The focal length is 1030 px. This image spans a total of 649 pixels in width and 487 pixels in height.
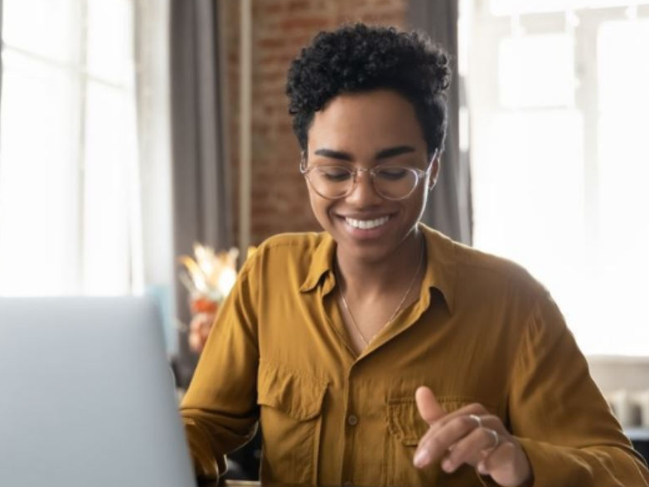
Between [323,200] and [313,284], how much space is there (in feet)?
0.54

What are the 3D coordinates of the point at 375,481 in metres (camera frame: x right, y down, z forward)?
(0.07, 0.34, 1.49)

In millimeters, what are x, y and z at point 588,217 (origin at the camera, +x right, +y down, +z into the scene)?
(1200, -117, 4706)

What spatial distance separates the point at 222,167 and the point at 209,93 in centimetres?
34

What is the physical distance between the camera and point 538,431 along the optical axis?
4.73ft

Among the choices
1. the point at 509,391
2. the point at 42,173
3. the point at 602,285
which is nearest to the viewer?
the point at 509,391

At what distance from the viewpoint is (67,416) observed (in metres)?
1.00

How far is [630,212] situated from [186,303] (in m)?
2.02

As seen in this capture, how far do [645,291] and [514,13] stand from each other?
4.62ft

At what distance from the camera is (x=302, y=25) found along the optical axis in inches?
200

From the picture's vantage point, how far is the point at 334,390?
1552 millimetres

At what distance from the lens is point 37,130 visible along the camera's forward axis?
154 inches

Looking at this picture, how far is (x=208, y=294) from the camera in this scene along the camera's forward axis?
4034 mm

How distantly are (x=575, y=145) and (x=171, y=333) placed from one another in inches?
79.3

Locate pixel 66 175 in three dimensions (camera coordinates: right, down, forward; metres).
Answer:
(-1.02, -0.27, 4.08)

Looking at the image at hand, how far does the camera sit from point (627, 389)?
4528mm

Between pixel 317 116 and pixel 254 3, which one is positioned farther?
pixel 254 3

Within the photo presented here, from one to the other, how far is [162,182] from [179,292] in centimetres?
51

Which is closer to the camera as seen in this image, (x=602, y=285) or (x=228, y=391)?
(x=228, y=391)

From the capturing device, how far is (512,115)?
4.84 m

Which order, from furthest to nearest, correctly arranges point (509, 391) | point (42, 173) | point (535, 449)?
point (42, 173)
point (509, 391)
point (535, 449)

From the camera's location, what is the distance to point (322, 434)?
1.54m
